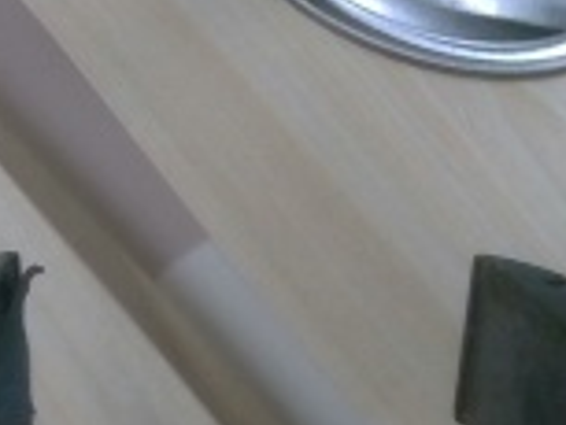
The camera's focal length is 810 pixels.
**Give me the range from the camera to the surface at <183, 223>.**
Roughly 0.179 m

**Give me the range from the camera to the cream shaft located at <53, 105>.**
Roughly 0.182 m

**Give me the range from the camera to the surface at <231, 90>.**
Roughly 0.206 m

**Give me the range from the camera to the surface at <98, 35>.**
Roughly 0.203 m

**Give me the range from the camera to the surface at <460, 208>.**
Roughly 0.206 m

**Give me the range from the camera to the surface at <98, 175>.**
Roughly 0.175 m

